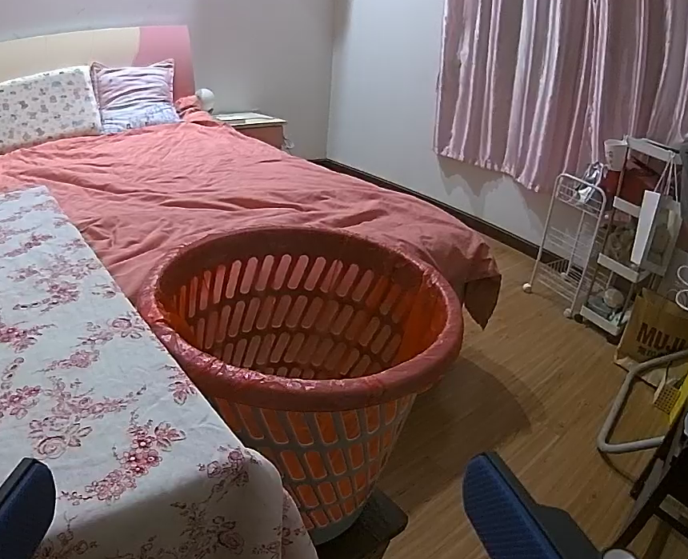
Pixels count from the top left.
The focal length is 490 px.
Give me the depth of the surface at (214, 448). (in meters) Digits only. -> 0.224
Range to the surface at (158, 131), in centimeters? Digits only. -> 204.8
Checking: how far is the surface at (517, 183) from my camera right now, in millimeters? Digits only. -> 2393
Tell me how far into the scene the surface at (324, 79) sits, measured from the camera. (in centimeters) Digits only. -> 313.1
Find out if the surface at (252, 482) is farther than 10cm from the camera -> Yes.
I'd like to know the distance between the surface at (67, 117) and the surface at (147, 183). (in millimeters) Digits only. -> 898
